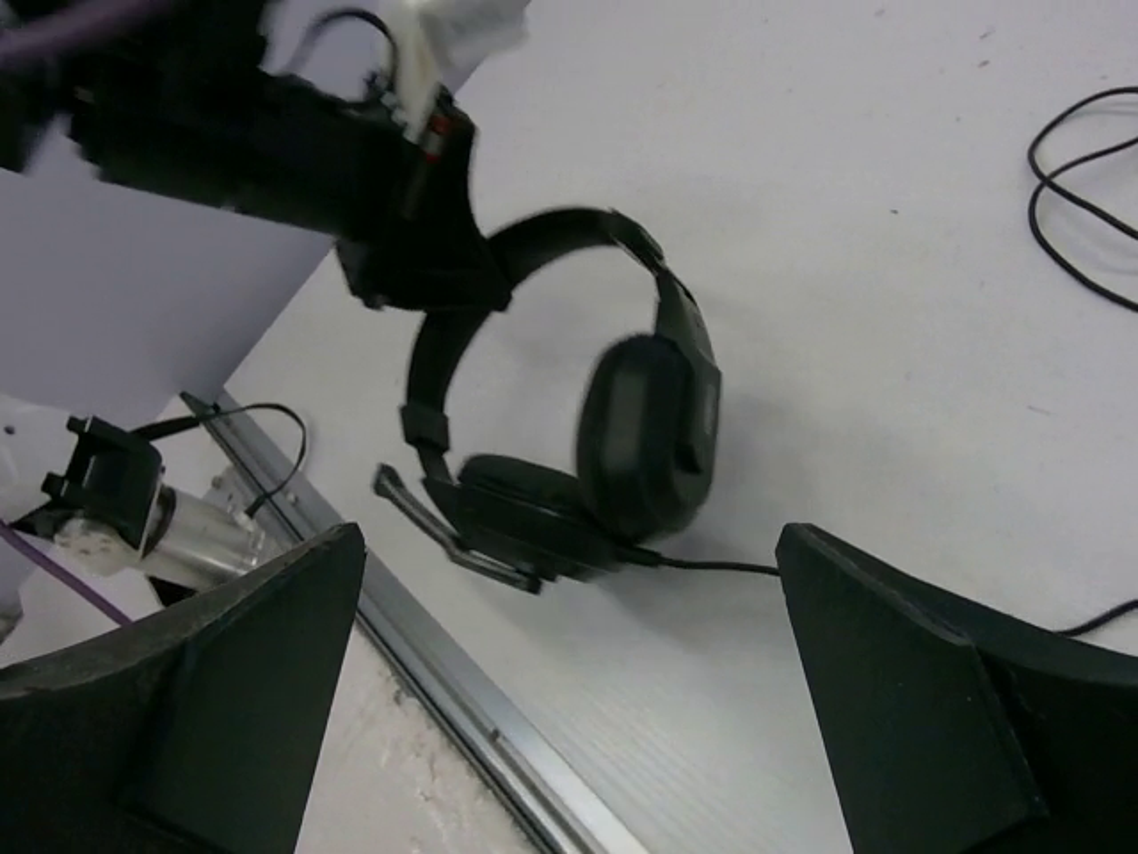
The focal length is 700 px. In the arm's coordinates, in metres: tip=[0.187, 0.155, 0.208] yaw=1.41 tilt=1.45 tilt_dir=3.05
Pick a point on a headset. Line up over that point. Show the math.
Headset: pixel (605, 427)
Where the gripper would land: (823, 722)
Offset right in the picture ≈ -0.035 m
Offset up in the picture ≈ 0.094 m
Picture right, in the arm's axes = (cos(yaw), sin(yaw)) = (cos(1.41), sin(1.41)) = (0.160, 0.987)
Picture up, in the arm's axes = (-sin(yaw), cos(yaw)) = (-0.987, 0.160)
Move = offset right × picture right + offset up × picture up = -0.035 × (0.160, 0.987) + 0.094 × (-0.987, 0.160) = (-0.098, -0.020) m
Target = tip + move = (0.187, 0.155) + (-0.098, -0.020) = (0.089, 0.135) m
Length of the move = √((-0.098)² + (-0.020)²) = 0.100 m
Lined up to begin with (within 0.02 m)? 0.100 ≥ 0.02, so no
